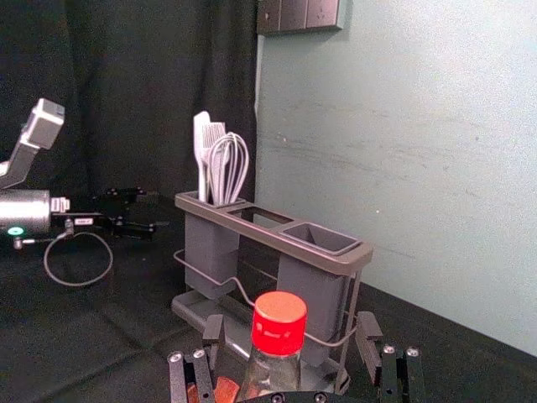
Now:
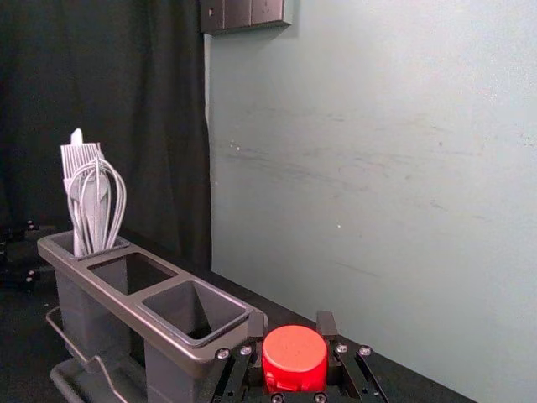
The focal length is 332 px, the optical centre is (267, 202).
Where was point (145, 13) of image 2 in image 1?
[209, 15]
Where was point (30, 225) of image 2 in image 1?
[140, 190]
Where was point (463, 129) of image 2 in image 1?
[499, 126]
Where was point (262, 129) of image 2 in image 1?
[308, 122]
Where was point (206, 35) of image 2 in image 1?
[260, 36]
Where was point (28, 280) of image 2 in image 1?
[151, 230]
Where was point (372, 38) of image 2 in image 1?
[418, 43]
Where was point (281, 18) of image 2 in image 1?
[335, 23]
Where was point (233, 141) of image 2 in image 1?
[280, 133]
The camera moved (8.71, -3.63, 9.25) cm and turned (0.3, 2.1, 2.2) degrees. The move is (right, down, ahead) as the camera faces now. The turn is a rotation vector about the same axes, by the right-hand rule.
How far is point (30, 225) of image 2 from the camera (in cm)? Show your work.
Match in image 1: (140, 190)
Lens distortion: small
With the camera's turn undone = (140, 190) rotated by (-0.3, -2.1, -2.2) degrees = (126, 197)
Parallax in x = 126 − 30 = 96 px
Pixels from centre = 126 − 267 = -141 px
Depth = (focal length × move right − pixels from centre × move ahead) ÷ parallax = (332 × 8.71 − (-141) × 9.25) ÷ 96 = (2891.72 − (-1304.25)) ÷ 96 = 4195.97 ÷ 96 = 43.7 cm
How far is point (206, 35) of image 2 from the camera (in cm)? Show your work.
Match in image 1: (260, 36)
Lens distortion: small
With the camera's turn undone = (260, 36) rotated by (-0.3, -2.1, -2.2) degrees = (242, 38)
Parallax in x = 242 − 206 = 36 px
Pixels from centre = 242 − 267 = -25 px
Depth = (focal length × move right − pixels from centre × move ahead) ÷ parallax = (332 × 8.71 − (-25) × 9.25) ÷ 36 = (2891.72 − (-231.25)) ÷ 36 = 3122.97 ÷ 36 = 86.7 cm
